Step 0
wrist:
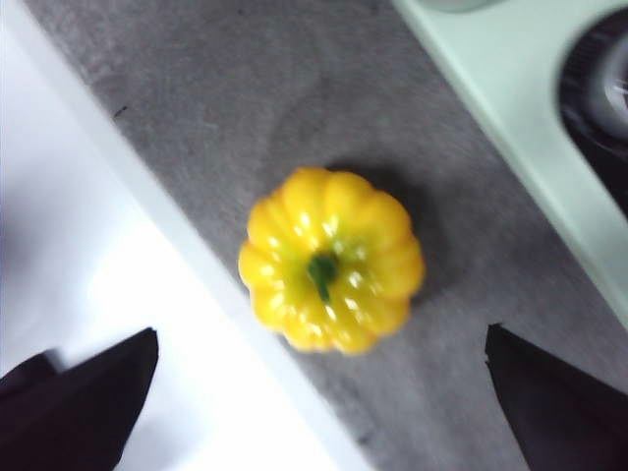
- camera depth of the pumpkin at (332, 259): 7.0 inches.
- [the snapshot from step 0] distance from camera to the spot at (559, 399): 3.5 inches.
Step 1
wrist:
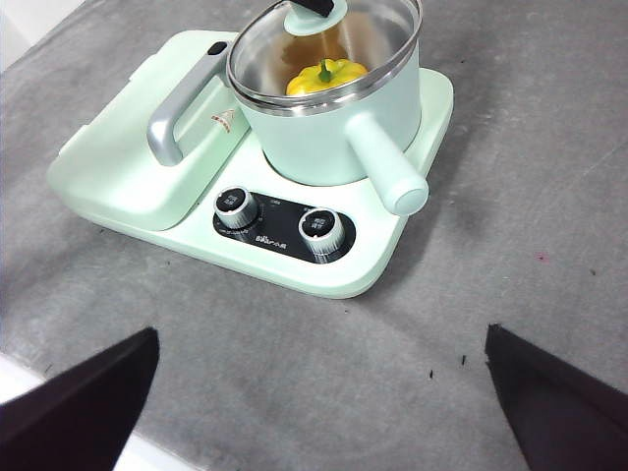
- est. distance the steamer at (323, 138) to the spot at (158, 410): 10.1 inches.
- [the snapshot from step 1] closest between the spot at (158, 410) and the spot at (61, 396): The spot at (61, 396).
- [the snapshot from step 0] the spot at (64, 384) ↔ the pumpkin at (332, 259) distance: 4.2 inches.
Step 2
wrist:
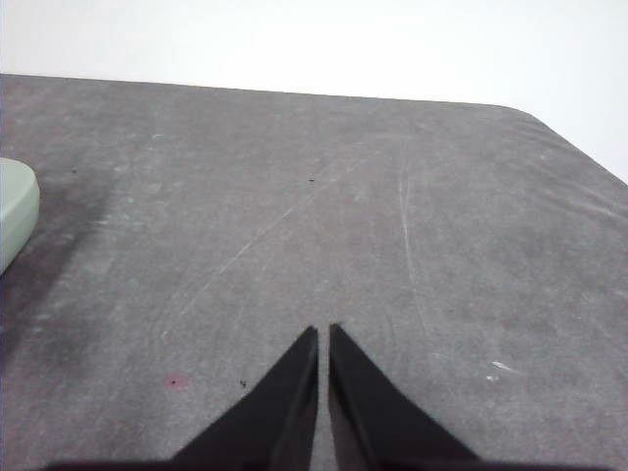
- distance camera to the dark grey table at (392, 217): 16.0 inches.
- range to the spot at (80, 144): 18.6 inches.
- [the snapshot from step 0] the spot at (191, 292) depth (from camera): 9.9 inches.
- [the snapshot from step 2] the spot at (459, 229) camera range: 15.8 inches.
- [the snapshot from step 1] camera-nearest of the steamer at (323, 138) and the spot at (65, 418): The spot at (65, 418).
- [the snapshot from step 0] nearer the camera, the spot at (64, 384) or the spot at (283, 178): The spot at (64, 384).
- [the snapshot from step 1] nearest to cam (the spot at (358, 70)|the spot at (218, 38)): The spot at (358, 70).
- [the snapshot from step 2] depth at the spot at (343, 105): 26.2 inches.
